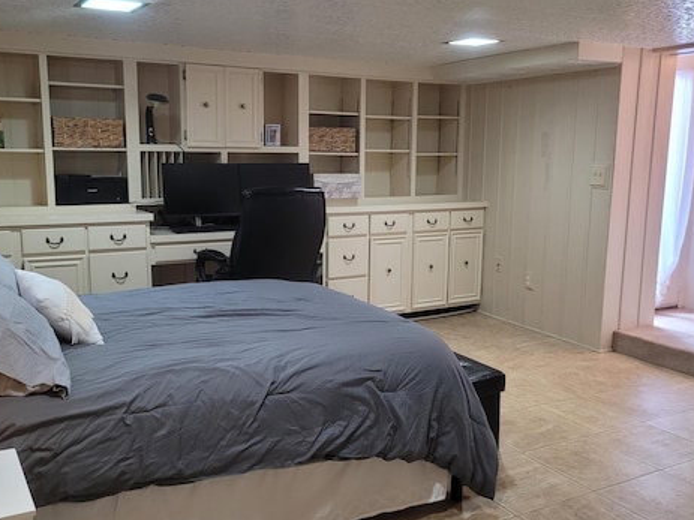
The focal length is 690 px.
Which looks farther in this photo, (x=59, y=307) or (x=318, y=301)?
(x=318, y=301)

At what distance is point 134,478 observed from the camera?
198cm

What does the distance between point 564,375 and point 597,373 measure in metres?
0.22

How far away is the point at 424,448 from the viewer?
8.14ft

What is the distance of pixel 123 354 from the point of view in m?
2.33

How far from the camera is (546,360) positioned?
4628 millimetres

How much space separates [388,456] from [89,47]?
335 centimetres

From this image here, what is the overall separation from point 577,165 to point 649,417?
199cm

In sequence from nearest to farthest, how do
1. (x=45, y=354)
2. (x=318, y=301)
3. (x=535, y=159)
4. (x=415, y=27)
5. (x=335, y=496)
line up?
(x=45, y=354) < (x=335, y=496) < (x=318, y=301) < (x=415, y=27) < (x=535, y=159)

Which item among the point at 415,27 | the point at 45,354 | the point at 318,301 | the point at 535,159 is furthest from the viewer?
the point at 535,159

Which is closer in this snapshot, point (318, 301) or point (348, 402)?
point (348, 402)

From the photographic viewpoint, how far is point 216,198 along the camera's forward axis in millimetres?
4829

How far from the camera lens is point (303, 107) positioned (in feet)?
17.2

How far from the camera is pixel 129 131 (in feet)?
15.2

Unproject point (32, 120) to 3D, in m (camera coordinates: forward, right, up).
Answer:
(4.60, -2.09, 0.92)

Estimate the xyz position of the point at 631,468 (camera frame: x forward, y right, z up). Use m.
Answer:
(3.04, 1.26, -0.92)

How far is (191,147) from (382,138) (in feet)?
6.20

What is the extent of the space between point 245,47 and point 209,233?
1.26 meters

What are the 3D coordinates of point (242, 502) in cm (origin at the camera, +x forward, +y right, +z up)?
(222, -34, -79)

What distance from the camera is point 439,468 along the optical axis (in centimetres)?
260

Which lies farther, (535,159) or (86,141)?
(535,159)

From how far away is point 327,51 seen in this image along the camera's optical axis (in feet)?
15.7

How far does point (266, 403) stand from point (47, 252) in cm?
251
